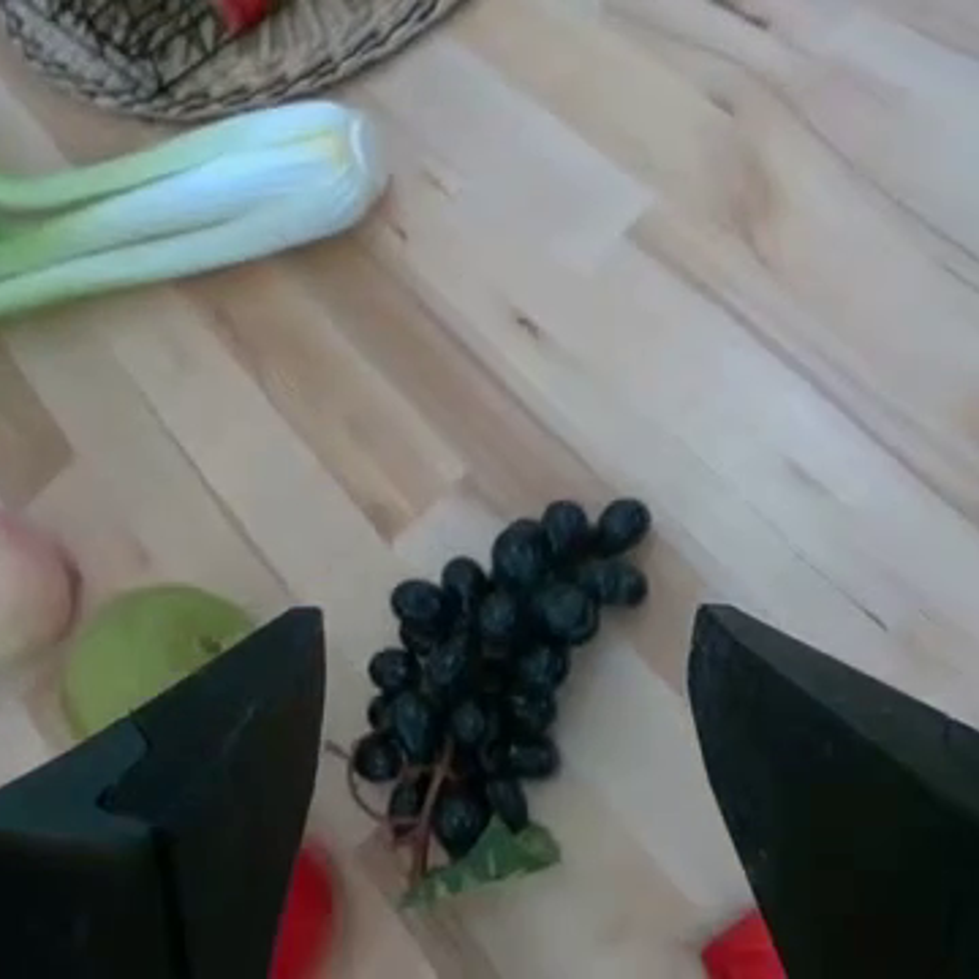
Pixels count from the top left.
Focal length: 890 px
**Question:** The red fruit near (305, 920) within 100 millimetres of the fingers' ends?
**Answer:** No.

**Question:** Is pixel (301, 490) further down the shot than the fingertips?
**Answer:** No.

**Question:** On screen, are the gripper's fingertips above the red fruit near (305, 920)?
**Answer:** Yes.

